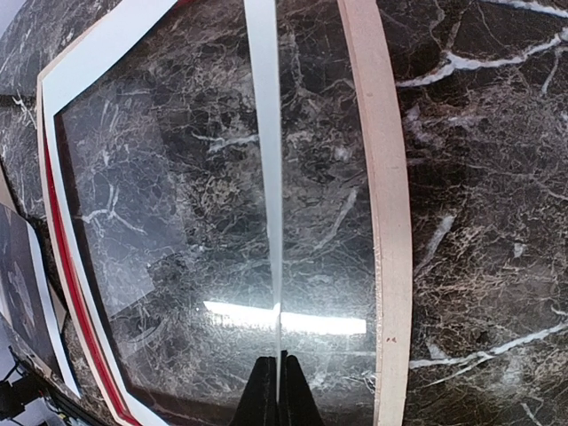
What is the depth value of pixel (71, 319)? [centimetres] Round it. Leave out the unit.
32
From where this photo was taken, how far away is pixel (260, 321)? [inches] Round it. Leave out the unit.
8
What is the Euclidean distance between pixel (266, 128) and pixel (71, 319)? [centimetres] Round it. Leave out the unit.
35
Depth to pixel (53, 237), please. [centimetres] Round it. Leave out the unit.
26
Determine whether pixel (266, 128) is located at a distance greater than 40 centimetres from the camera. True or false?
false
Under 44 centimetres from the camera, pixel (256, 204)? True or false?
true
